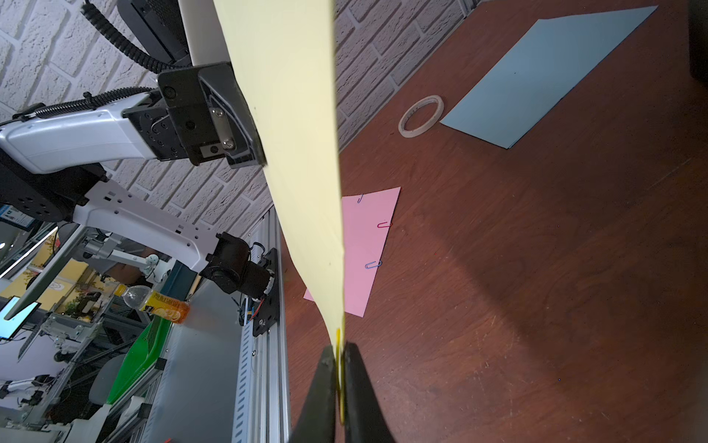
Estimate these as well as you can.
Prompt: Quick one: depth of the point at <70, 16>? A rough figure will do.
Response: 49 cm.

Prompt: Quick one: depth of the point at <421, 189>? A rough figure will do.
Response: 39 cm.

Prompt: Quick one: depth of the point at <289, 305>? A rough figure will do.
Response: 47 cm.

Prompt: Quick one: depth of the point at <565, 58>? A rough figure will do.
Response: 33 cm.

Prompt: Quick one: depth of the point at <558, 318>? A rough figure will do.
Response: 21 cm.

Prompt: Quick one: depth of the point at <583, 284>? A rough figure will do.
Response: 21 cm.

